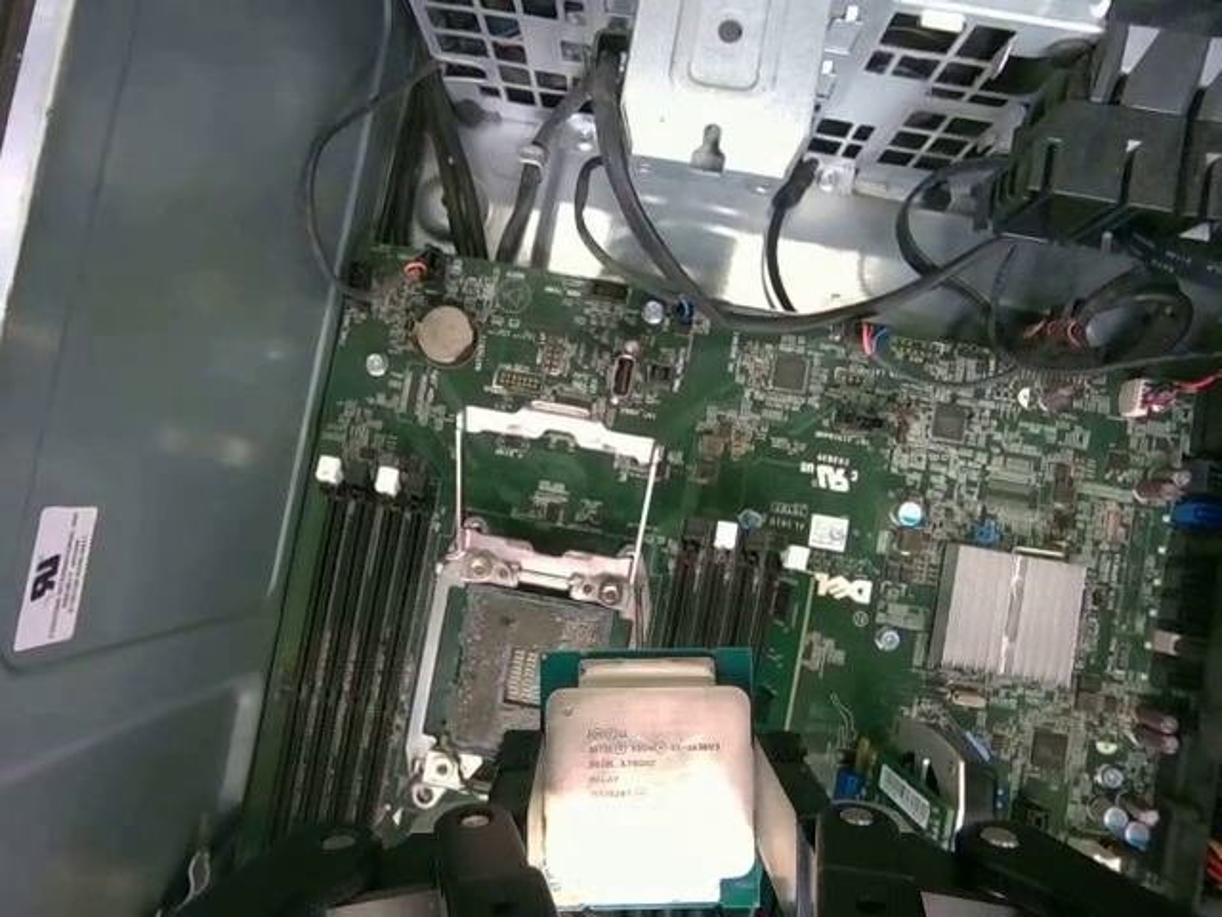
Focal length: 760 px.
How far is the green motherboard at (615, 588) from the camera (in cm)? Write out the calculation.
Physical span ≈ 30.1 cm
Endpoints: (297, 544), (1150, 663)
Span in the image = √((1150 − 297)² + (663 − 544)²) = 861 px
Distance from the camera = focal length × physical span / span in the image = 760 × 30.1 / 861 = 26.6 cm
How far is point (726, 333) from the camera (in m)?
0.270
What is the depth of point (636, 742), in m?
0.155
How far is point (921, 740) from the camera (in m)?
0.220
